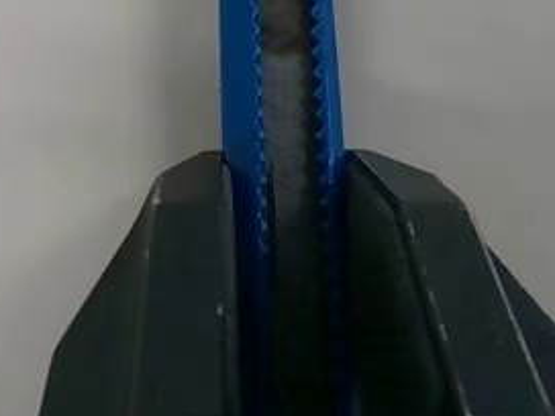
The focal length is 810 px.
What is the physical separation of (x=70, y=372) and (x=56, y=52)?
0.183 ft

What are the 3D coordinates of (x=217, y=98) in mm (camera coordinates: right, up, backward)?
(-8, 15, -108)

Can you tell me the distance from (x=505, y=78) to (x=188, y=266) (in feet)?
0.205

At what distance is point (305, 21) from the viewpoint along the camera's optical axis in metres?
0.097

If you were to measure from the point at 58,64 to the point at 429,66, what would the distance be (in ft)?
0.168

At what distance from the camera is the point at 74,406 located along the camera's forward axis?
63 mm

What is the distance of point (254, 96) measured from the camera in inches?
3.62

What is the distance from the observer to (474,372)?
0.207 feet

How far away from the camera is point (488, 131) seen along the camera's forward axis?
0.111 metres

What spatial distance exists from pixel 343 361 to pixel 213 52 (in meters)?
0.047

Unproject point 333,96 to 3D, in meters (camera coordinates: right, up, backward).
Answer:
(0.007, 0.013, -0.096)

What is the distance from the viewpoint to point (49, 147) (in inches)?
4.07

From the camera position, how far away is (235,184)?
9.0 cm

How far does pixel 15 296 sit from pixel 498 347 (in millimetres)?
59

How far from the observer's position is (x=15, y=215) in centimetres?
10.1

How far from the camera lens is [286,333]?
0.086m

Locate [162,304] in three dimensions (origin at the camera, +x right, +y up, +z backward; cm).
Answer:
(-1.0, -0.8, -6.7)
